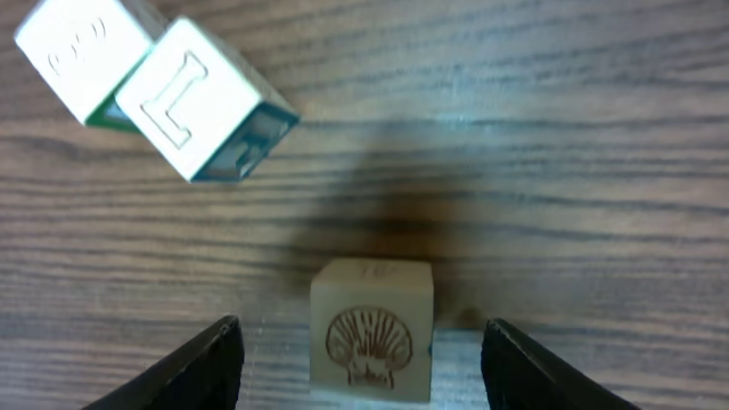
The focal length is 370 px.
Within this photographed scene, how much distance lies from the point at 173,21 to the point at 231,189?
6.1 cm

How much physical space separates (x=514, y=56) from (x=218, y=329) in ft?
0.359

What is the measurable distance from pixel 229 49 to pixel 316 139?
36 mm

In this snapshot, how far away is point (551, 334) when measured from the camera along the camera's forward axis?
0.112 metres

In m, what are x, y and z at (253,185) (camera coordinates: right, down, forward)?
(-0.036, -0.006, 0.123)

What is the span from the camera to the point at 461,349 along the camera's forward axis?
0.116m

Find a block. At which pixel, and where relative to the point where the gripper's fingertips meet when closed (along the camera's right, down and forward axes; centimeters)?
(373, 325), offset (0.3, -0.7, -0.9)

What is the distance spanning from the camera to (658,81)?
10.4 cm

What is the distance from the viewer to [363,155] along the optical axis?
117 millimetres

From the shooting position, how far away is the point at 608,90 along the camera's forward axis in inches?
4.17

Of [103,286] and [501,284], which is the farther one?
[103,286]

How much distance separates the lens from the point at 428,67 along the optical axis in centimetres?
11.3

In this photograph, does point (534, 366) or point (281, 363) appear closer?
point (534, 366)

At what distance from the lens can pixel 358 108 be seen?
11.7 centimetres

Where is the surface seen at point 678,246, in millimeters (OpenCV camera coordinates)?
(91, 12, 105)

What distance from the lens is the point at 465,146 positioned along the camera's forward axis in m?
0.112

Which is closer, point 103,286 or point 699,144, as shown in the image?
point 699,144

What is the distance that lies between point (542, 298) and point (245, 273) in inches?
3.76
